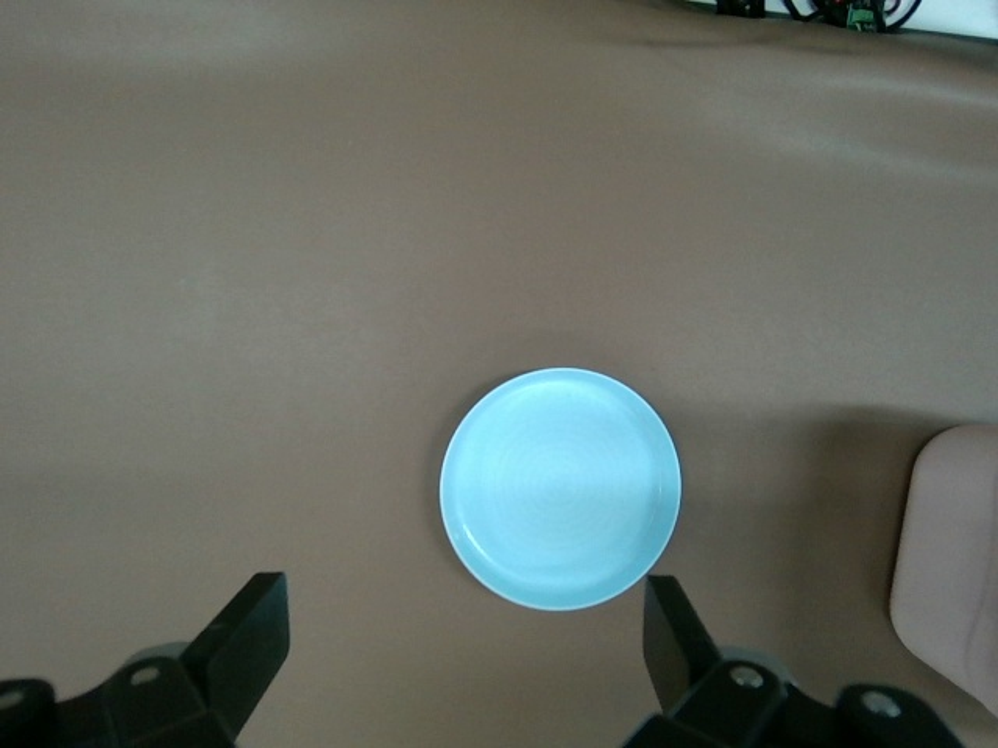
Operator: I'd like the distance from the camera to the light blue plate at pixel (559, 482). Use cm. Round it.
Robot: 48 cm
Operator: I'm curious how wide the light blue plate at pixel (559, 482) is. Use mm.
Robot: 185 mm
